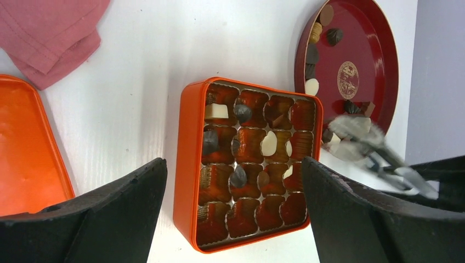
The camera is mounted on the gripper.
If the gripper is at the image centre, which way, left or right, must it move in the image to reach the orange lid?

left

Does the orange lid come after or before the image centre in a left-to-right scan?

before

